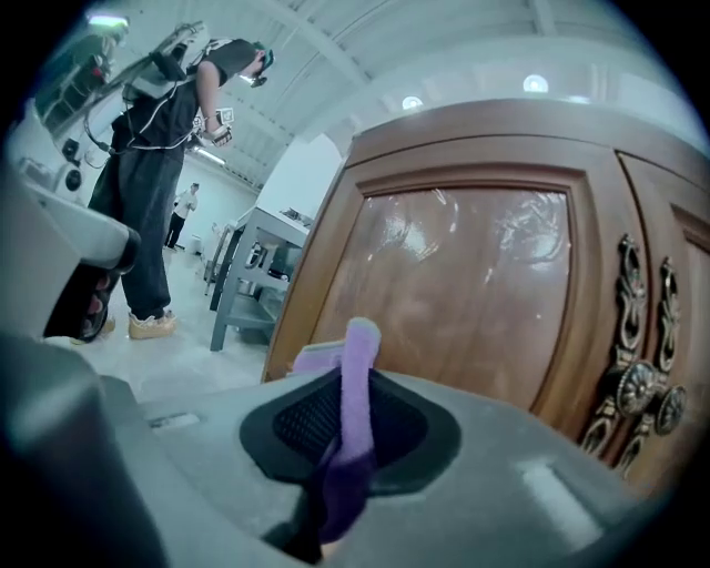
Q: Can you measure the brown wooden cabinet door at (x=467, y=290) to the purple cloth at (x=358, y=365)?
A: approx. 7.8 centimeters
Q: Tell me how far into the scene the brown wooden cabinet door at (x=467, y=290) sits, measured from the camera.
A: approx. 8.8 centimeters
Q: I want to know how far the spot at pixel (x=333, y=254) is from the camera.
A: approx. 16.7 centimeters
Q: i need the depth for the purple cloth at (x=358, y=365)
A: approx. 9.4 centimeters
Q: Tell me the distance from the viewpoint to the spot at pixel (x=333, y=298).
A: approx. 15.5 centimeters
